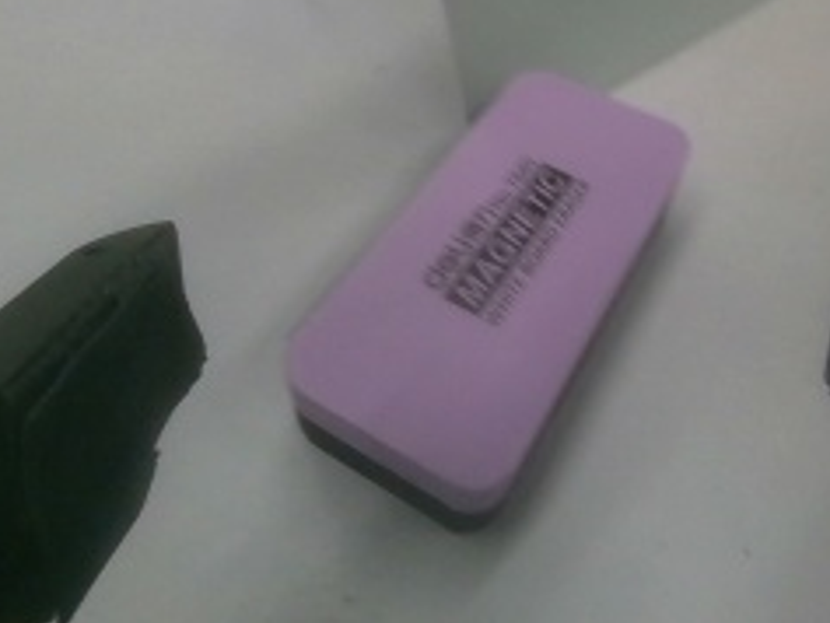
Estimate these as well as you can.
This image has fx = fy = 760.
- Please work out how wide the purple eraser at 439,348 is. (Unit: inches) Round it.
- Approximately 2 in.
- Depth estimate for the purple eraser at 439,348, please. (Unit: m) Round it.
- Approximately 0.15 m.
